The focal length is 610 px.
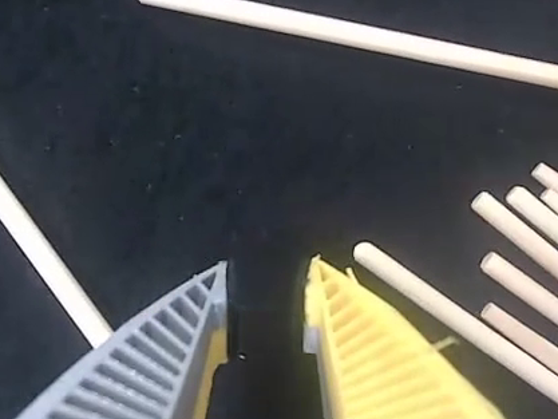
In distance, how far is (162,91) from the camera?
15.8 centimetres

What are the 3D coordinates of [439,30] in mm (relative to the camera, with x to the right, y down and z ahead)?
(43, -48, 162)

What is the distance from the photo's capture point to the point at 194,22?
161 millimetres

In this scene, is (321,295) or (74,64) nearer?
(321,295)

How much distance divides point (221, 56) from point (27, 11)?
51 millimetres

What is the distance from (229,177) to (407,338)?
69mm

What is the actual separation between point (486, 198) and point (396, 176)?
24 mm

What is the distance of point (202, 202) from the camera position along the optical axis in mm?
156

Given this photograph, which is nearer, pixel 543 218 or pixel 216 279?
pixel 216 279

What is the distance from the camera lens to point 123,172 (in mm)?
156

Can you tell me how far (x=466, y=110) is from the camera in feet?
0.525

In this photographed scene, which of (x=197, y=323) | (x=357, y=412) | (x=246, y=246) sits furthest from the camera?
(x=246, y=246)

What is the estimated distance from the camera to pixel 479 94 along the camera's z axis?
0.160 m

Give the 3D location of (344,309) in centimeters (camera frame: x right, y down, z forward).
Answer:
(1.3, 1.9, 11.8)

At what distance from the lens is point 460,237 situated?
0.157 metres

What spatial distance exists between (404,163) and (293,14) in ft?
0.163

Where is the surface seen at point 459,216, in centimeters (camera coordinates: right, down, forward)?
(4.7, 0.2, 15.7)

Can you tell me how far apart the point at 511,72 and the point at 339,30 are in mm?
47

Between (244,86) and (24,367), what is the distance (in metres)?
0.087

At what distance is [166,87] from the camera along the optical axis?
0.520 feet

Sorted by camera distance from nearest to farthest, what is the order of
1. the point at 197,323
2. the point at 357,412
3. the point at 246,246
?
the point at 357,412
the point at 197,323
the point at 246,246

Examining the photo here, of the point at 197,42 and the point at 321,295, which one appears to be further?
the point at 197,42

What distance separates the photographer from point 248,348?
15.2 centimetres
